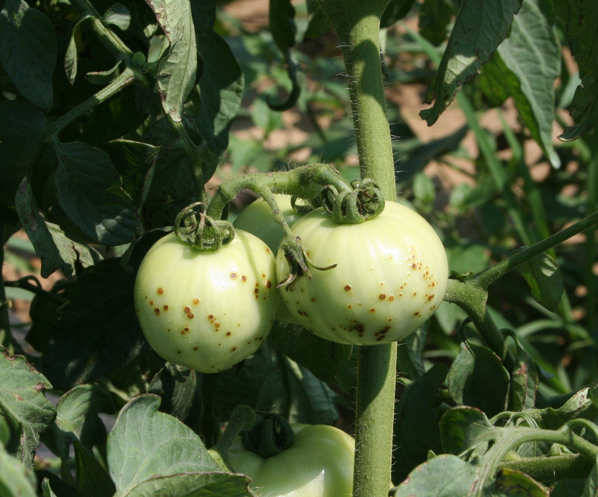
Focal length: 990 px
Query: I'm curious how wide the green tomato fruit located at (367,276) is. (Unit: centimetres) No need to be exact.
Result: 6 cm
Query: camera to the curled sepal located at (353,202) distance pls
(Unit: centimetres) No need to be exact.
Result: 35 cm
